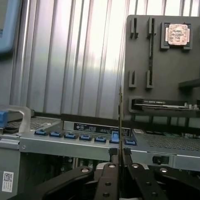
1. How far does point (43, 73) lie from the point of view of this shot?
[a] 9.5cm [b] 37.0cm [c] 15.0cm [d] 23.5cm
[b]
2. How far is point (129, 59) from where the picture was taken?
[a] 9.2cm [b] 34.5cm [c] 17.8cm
[b]
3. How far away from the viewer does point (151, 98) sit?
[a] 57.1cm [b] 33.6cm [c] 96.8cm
[b]
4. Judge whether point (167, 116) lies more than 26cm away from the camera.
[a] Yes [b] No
[a]
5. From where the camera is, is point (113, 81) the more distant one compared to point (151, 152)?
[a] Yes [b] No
[a]
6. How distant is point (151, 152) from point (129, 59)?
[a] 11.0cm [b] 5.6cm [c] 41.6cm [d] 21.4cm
[d]
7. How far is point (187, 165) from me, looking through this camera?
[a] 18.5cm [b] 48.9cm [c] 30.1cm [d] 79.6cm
[a]
